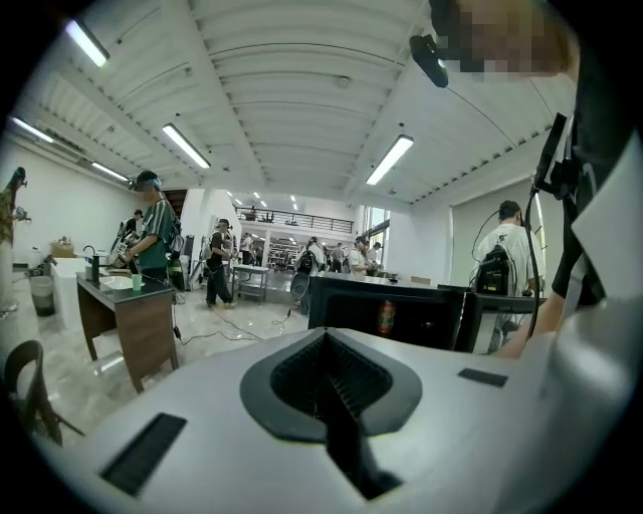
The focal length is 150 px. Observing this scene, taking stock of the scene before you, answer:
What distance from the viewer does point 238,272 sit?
3.095m

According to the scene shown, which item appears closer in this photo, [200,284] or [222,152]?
[222,152]

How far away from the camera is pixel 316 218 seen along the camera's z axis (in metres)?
4.530

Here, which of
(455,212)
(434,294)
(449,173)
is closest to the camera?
(434,294)

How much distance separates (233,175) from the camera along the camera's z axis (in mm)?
2917

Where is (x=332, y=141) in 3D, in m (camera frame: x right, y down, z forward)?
(0.151, -1.663, 1.873)

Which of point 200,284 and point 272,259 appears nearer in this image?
point 200,284

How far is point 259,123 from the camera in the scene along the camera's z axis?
1.586m

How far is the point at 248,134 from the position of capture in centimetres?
176.1

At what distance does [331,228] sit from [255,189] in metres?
2.397

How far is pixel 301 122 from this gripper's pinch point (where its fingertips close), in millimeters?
2322

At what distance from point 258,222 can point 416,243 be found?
4277 mm

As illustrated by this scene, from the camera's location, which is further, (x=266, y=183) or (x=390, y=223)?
(x=390, y=223)

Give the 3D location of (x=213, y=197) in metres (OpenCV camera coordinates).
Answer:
(-2.783, -1.518, 3.274)

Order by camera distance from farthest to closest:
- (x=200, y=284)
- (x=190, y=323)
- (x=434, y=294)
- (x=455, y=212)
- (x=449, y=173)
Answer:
1. (x=200, y=284)
2. (x=455, y=212)
3. (x=449, y=173)
4. (x=190, y=323)
5. (x=434, y=294)

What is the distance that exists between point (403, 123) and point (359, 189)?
1.878 meters

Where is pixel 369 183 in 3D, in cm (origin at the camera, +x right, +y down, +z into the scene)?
(78.6, -120.4, 229.4)

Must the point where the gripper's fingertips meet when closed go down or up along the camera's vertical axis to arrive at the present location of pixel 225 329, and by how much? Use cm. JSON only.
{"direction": "down", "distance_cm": 91.6}

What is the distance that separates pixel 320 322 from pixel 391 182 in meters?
3.190

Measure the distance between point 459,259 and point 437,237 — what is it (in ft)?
2.092

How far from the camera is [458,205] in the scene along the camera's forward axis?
7.145 feet

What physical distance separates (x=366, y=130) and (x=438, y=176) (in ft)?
5.215

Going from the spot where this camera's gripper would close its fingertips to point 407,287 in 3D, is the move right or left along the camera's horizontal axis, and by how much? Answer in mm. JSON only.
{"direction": "right", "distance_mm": 180}

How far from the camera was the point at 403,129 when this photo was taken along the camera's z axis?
4.592 ft

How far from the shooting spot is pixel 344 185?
123.34 inches

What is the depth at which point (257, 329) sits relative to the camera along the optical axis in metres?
1.889

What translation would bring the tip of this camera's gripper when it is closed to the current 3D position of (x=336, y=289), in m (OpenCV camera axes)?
(0.021, 0.015, 0.190)
